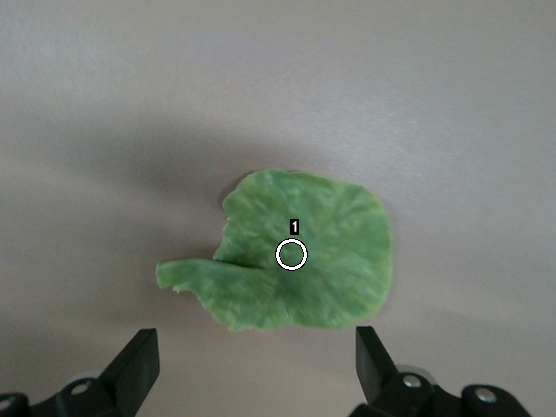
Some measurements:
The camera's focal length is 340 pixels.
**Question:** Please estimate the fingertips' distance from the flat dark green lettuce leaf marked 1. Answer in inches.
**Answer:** roughly 2.4 inches

